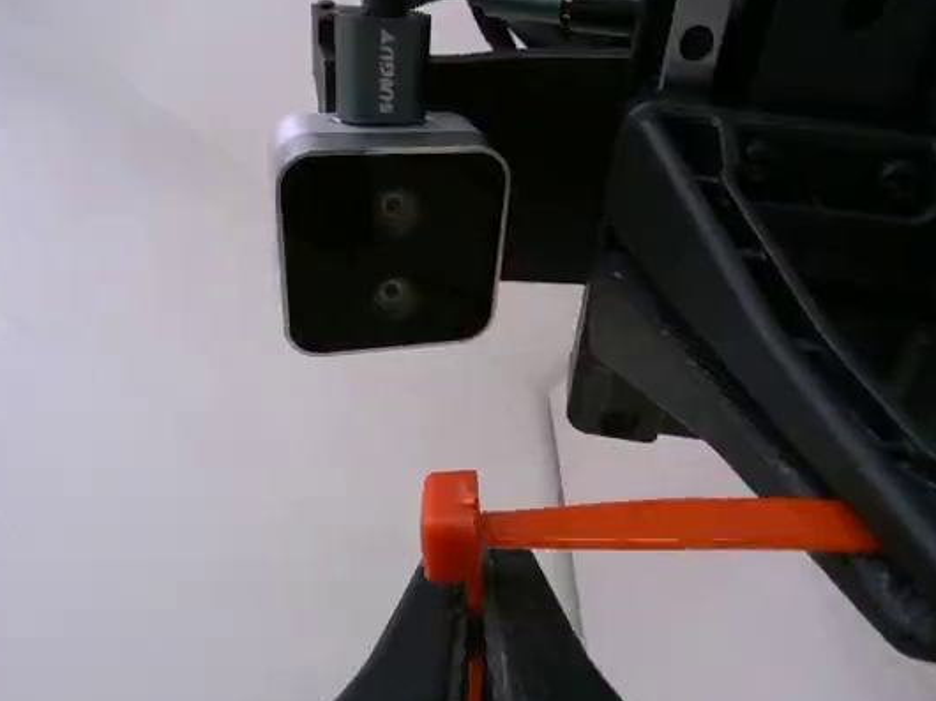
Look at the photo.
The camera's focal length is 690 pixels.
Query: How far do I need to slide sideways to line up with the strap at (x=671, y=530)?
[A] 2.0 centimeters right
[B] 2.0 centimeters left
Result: A
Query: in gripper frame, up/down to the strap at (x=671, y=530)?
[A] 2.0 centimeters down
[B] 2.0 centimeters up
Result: B
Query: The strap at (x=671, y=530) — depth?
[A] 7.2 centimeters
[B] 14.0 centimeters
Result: A
